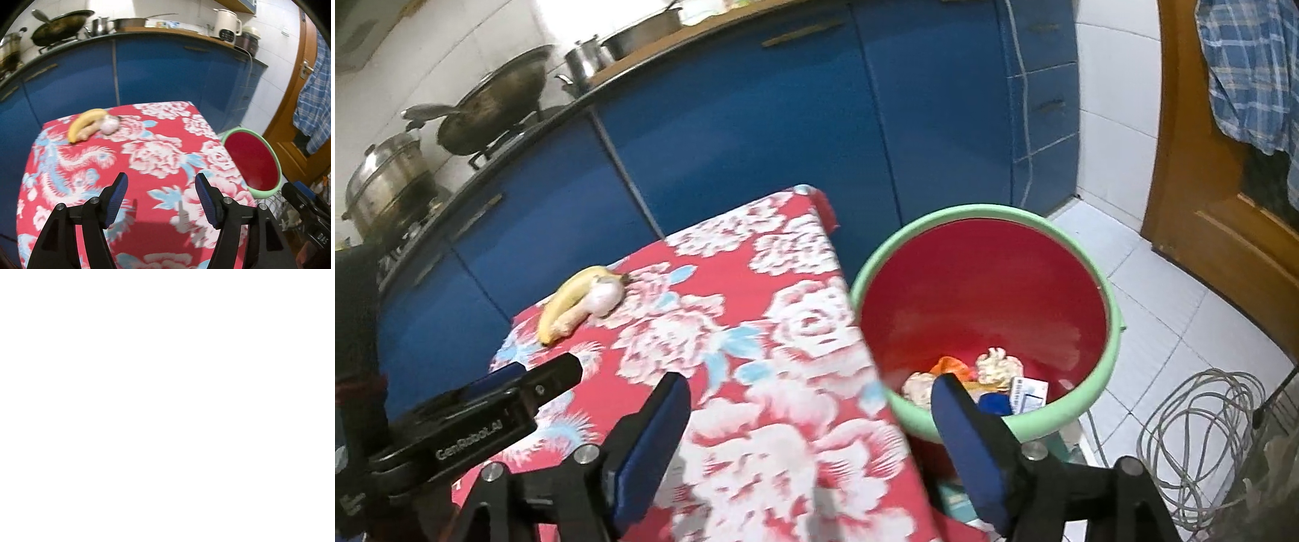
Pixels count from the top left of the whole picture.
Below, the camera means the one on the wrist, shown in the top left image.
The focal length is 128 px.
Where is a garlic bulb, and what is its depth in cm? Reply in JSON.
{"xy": [110, 125], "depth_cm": 28.9}
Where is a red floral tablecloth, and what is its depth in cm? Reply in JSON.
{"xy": [156, 149], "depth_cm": 28.4}
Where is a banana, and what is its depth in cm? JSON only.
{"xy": [82, 124], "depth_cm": 29.7}
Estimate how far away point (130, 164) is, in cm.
25.1
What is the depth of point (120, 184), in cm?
9.9
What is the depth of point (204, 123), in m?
0.366
